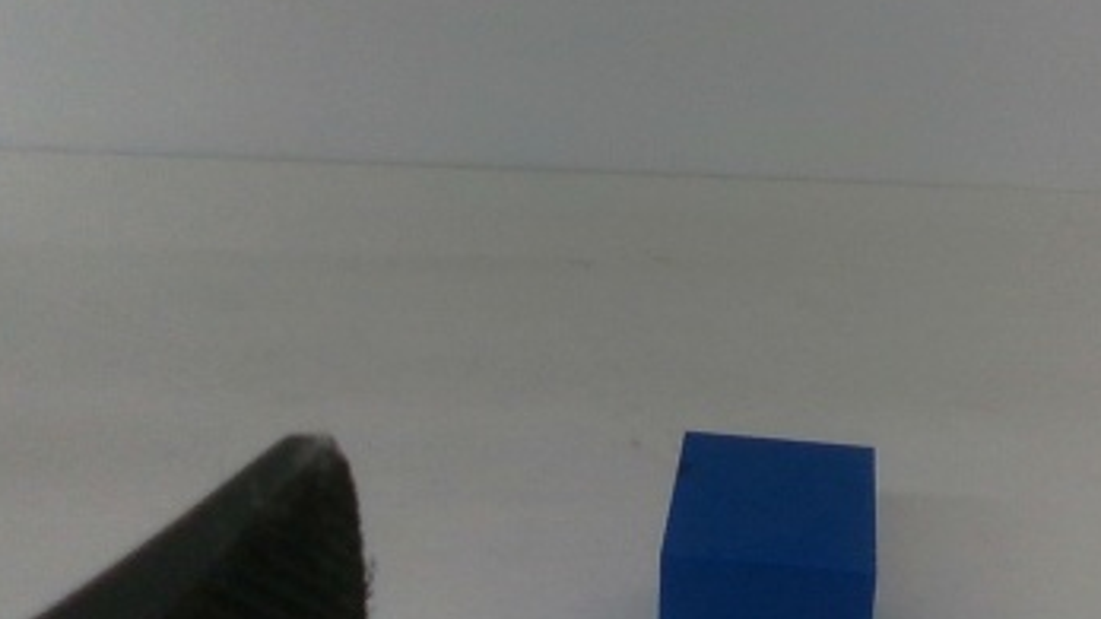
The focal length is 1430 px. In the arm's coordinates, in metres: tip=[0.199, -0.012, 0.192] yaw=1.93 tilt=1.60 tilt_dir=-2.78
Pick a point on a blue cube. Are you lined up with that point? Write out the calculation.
Blue cube: pixel (766, 611)
Where the gripper would land if lowered straight down: below the picture
Offset right in the picture ≈ 0.008 m
Offset up in the picture ≈ 0.177 m
Picture right, in the arm's axes = (cos(yaw), sin(yaw)) = (cos(1.93), sin(1.93)) = (-0.352, 0.936)
Picture up, in the arm's axes = (-sin(yaw), cos(yaw)) = (-0.936, -0.352)
Move = offset right × picture right + offset up × picture up = 0.008 × (-0.352, 0.936) + 0.177 × (-0.936, -0.352) = (-0.168, -0.055) m
New position = tip + move = (0.199, -0.012) + (-0.168, -0.055) = (0.031, -0.067) m
Distance to move = √((-0.168)² + (-0.055)²) = 0.177 m
Lined up (within 0.02 m)? 0.177 ≥ 0.02, so no
